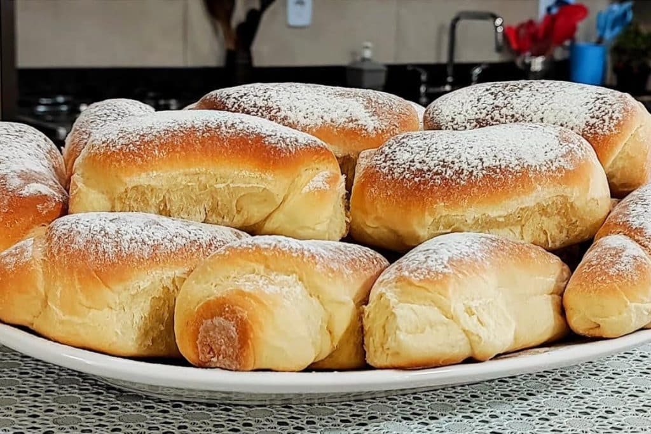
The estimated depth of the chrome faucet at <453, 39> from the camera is 11.3 ft.
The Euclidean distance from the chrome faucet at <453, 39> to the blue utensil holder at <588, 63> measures 1.4 ft.
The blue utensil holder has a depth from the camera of 11.9 ft.
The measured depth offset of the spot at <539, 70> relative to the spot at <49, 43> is 2.2 ft.
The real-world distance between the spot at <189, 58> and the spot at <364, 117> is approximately 6.2 ft.
